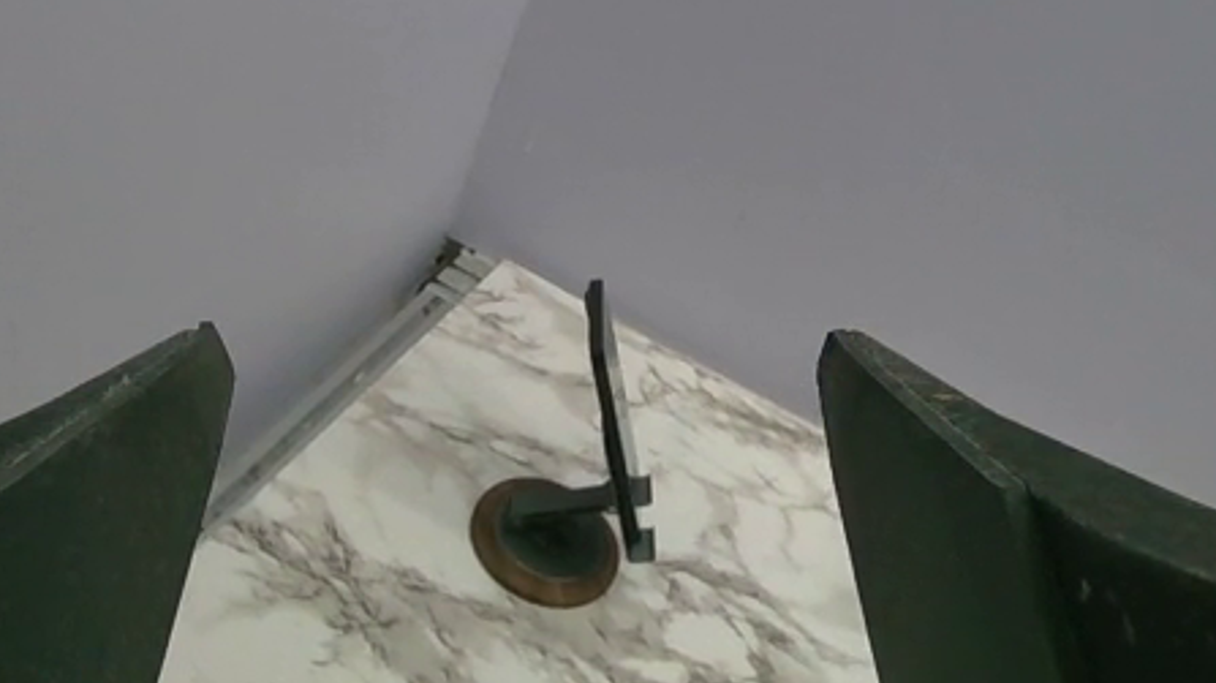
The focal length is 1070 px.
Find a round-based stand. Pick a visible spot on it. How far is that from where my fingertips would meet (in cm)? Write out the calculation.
Where the fingertips would meet: pixel (521, 360), depth: about 14.9 cm
Round-based stand: pixel (564, 559), depth: about 62.6 cm
Forward = object depth - fingertip depth = 62.6 - 14.9 = 47.7 cm
Right of the fingertips: about 0.4 cm
Down from the fingertips: about 17.8 cm
Total distance = sqrt(forward^2 + right^2 + down^2) = sqrt(47.7^2 + 0.4^2 + 17.8^2) = 50.9 cm
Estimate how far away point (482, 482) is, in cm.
67.0
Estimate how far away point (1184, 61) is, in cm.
65.3
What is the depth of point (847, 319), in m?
0.804
